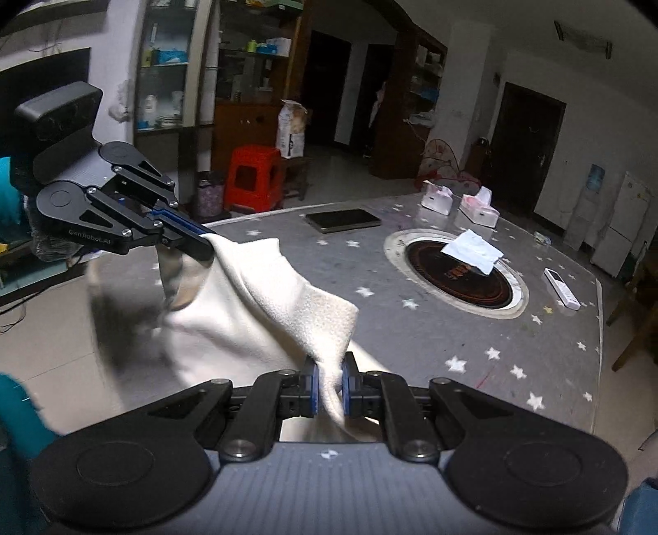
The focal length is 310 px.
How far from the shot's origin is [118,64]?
113.9cm

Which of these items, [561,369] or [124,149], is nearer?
[124,149]

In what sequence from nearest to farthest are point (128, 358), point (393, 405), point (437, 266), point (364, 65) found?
point (393, 405) → point (128, 358) → point (437, 266) → point (364, 65)

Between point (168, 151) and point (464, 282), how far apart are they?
1917 millimetres

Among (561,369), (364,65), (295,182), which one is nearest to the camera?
(561,369)

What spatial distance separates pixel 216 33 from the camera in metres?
1.40

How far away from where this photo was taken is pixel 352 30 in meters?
3.61

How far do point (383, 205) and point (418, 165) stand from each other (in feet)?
12.30

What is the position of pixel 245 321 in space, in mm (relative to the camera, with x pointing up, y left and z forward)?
(-22, 49, 176)

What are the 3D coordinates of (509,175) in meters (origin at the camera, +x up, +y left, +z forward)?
(1.705, -2.831, 3.961)

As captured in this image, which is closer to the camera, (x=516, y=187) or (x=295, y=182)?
(x=295, y=182)

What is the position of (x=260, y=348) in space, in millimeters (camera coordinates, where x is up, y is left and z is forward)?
(-37, 40, 171)

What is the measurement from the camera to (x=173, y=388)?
25.6 cm

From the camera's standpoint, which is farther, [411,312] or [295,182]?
[295,182]

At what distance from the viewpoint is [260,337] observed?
170mm

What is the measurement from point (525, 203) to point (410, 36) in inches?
117.94

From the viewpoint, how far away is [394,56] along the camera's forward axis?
3.02m

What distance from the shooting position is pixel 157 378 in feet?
0.85

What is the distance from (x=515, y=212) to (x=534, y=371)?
181.53 inches

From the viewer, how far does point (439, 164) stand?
12.503ft

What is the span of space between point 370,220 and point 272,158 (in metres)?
1.62

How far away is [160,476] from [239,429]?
2.3cm

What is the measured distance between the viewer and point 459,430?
0.06 metres
